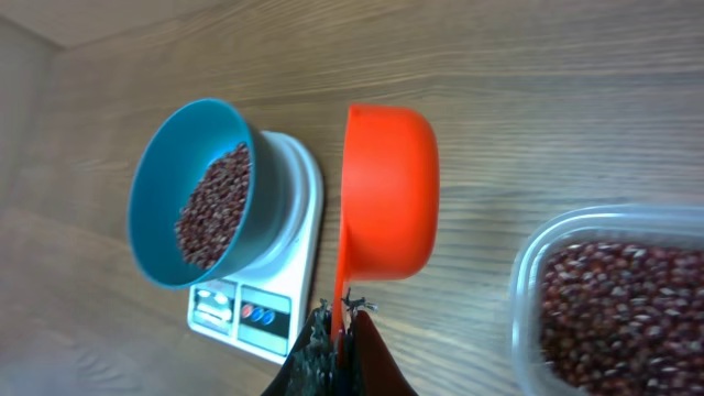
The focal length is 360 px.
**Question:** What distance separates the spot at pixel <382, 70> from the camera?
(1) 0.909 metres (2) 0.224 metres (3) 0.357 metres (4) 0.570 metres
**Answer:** 3

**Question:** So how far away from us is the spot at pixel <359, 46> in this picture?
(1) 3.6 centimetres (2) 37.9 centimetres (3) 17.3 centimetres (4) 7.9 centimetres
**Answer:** 2

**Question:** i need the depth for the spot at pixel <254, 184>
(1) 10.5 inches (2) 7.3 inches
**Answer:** 1

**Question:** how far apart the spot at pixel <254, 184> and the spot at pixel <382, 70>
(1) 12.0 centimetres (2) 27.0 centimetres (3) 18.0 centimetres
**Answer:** 3

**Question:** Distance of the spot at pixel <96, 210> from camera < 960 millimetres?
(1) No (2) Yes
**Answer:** 2

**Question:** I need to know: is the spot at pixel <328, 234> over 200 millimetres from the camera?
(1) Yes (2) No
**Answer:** 1

